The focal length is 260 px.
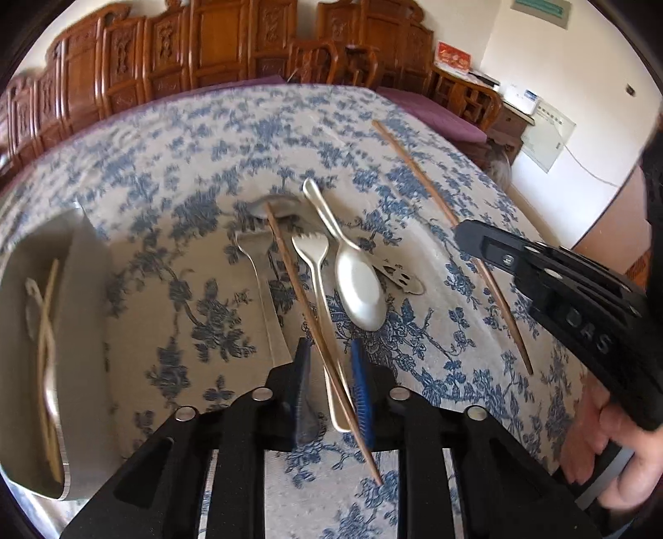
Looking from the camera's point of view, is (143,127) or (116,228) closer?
(116,228)

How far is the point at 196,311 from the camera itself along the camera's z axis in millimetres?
152

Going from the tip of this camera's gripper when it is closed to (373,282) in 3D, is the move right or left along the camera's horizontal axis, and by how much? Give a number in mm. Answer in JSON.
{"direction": "right", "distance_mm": 28}

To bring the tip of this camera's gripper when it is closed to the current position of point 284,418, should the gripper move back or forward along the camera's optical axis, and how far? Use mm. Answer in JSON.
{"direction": "back", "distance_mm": 60}

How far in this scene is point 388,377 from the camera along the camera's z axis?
8.9cm

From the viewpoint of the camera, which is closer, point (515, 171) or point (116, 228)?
point (116, 228)

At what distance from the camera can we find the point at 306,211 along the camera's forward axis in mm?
209

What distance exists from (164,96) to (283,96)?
840 mm

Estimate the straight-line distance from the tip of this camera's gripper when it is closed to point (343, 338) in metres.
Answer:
0.029

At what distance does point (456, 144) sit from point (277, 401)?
1.087 meters

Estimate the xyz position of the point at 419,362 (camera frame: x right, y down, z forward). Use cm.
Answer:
(5.8, 5.3, 15.6)

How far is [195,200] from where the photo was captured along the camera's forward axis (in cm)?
20.9

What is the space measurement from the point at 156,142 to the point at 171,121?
0.090 metres

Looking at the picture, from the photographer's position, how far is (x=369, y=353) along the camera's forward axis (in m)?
0.156

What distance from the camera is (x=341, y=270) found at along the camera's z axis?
17.0 cm

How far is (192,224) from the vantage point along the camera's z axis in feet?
0.629

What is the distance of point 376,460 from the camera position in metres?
0.118

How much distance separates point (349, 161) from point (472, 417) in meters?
0.287

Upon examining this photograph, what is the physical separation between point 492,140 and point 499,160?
0.217 m

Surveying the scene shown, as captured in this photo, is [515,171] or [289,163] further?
[515,171]

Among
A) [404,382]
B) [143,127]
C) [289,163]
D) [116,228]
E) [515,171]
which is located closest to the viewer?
[404,382]

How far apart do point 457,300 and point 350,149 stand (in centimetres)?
22.9

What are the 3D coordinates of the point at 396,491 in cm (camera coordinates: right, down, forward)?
(3.8, 12.1, 10.7)

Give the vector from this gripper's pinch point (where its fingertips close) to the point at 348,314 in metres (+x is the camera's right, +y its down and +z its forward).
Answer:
(0.011, -0.013, 0.036)

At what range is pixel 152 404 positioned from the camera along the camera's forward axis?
0.113m

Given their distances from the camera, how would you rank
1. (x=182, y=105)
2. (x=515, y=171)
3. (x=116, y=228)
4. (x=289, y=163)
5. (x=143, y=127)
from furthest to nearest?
(x=515, y=171), (x=182, y=105), (x=143, y=127), (x=289, y=163), (x=116, y=228)

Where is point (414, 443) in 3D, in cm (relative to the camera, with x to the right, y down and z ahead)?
(2.2, 4.2, 5.4)
